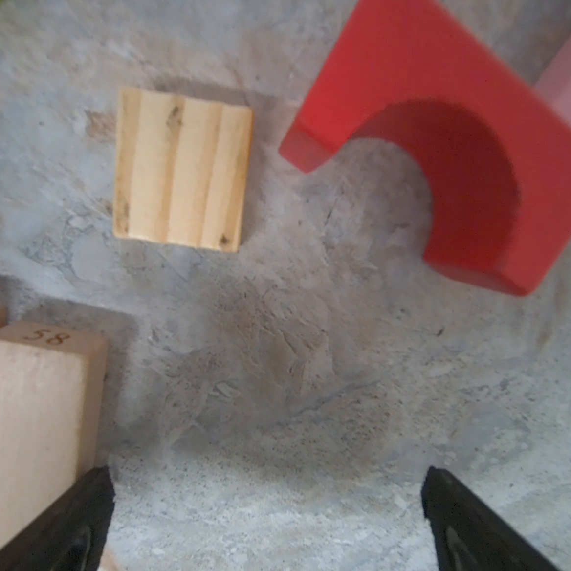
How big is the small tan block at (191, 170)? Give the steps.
Real size: about 2.9 cm
Edge pixels: (116, 162), (246, 177)
Size in the image = sqrt((246 - 116)^2 + (177 - 162)^2) = 131 px
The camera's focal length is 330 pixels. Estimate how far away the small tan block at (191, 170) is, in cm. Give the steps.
Distance = focal length * real size / size in the image = 330 * 2.9 / 131 = 7.3 cm
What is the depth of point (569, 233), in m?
0.07
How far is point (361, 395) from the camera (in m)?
0.10
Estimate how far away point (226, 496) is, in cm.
10.9
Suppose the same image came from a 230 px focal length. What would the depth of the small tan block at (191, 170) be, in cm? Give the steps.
Distance = focal length * real size / size in the image = 230 * 2.9 / 131 = 5.1 cm
